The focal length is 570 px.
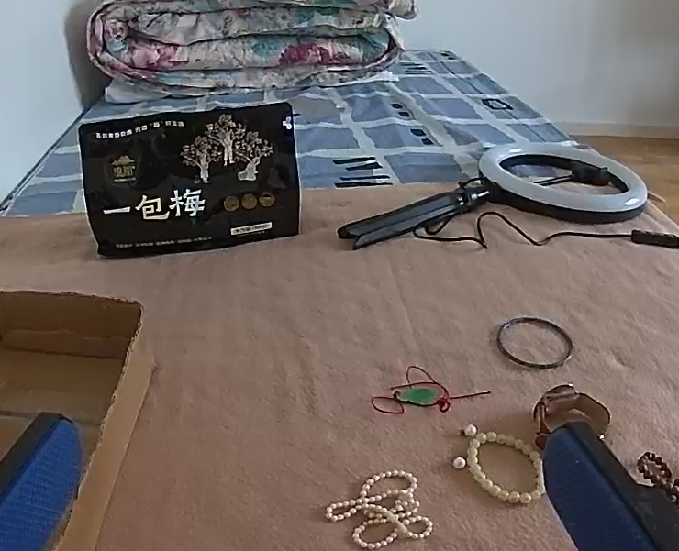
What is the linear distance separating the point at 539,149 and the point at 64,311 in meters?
0.73

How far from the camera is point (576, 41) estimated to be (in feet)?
5.62

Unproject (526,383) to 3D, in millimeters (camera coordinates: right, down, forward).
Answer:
(151, 87, 435)

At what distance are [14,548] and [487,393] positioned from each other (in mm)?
393

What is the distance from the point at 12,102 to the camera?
81.4 cm

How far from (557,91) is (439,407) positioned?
1716 millimetres

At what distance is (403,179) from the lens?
799 millimetres

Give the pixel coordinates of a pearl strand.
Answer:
(379, 511)

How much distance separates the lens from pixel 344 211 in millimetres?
688

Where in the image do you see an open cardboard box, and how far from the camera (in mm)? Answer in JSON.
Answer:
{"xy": [120, 406], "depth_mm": 350}

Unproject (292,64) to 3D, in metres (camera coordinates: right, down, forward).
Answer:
(-0.102, -0.470, 1.200)

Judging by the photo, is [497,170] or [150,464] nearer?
[150,464]

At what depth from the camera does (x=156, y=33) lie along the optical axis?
3.605ft

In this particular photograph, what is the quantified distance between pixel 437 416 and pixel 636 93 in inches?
75.77

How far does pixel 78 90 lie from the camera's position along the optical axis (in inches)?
45.20

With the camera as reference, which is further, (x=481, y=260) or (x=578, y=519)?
(x=481, y=260)

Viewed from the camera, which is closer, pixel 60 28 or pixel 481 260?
pixel 481 260

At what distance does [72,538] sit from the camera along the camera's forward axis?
0.868ft

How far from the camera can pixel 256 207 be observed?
0.61 metres
